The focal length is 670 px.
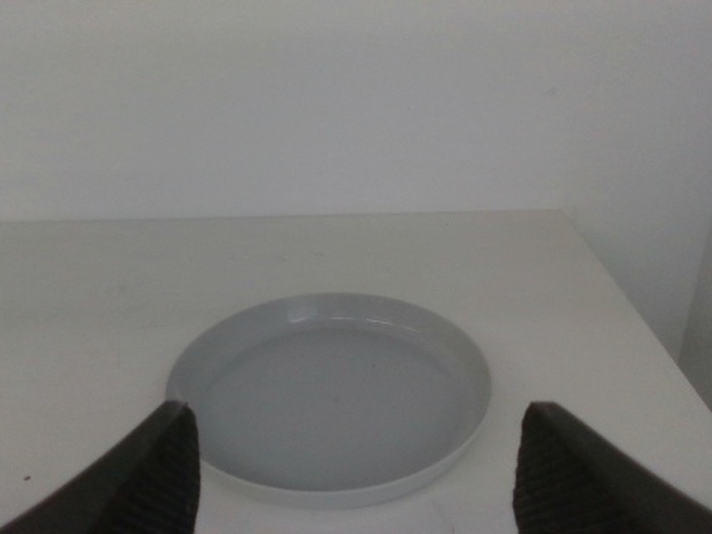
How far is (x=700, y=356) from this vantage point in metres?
0.675

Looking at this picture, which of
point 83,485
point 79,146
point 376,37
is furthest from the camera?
point 79,146

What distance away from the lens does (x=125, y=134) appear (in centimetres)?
62.0

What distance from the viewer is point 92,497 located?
0.263 ft

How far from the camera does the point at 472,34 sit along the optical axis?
0.585 m

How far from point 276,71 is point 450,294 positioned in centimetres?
25.5

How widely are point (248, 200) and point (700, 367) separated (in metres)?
0.468

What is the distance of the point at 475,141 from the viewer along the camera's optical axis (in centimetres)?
62.7

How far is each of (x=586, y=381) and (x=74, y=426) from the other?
301 mm

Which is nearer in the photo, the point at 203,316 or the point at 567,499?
the point at 567,499

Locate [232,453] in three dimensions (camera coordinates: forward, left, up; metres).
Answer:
(0.354, 0.066, -0.099)

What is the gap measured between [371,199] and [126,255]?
0.235 m

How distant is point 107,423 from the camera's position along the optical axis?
378mm

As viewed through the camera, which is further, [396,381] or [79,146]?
[79,146]

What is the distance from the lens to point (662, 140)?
2.067 feet

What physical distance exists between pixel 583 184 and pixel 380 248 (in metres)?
0.211

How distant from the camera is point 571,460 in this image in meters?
0.097

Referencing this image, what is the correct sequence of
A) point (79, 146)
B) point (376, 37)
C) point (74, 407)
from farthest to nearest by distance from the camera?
point (79, 146) → point (376, 37) → point (74, 407)

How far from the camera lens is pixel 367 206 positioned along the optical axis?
25.79 inches

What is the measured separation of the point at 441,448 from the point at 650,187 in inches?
16.23

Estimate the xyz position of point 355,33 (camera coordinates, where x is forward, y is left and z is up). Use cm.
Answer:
(58.2, 0.1, 20.1)

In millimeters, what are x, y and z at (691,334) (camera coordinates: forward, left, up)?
(693, -334, -67)

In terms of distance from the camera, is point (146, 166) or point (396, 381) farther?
point (146, 166)
